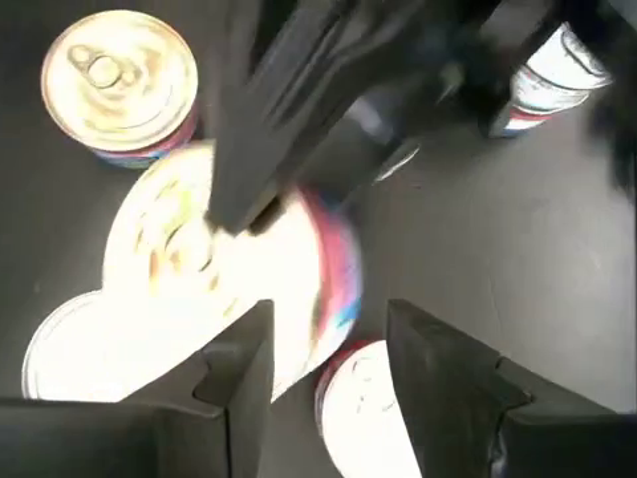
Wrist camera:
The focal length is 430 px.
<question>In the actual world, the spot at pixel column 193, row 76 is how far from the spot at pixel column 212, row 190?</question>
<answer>About 15.1cm.</answer>
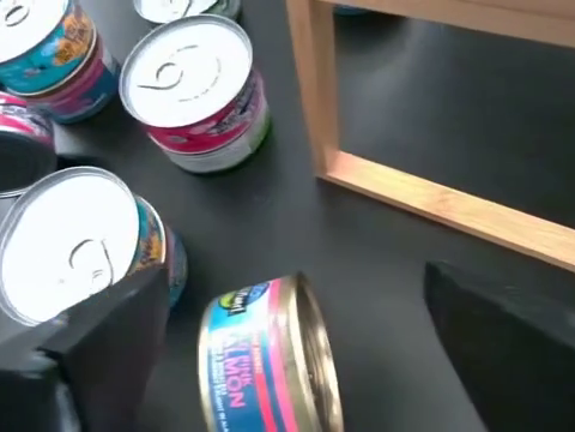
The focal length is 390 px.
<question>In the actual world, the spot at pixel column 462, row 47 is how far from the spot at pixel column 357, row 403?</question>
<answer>About 24.8cm.</answer>
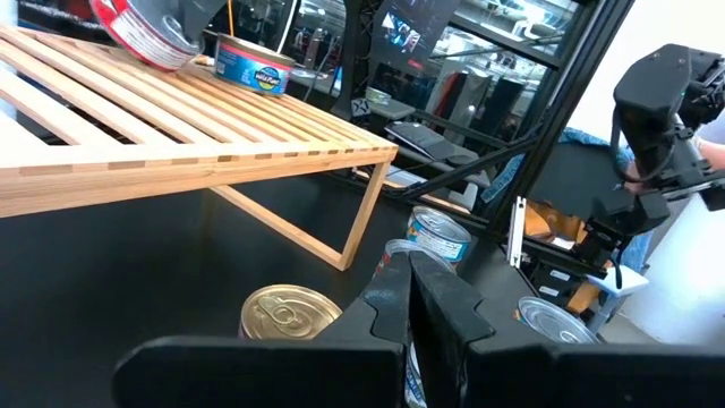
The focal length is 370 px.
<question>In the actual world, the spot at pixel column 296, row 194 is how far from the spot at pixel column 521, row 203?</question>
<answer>About 38.8cm.</answer>
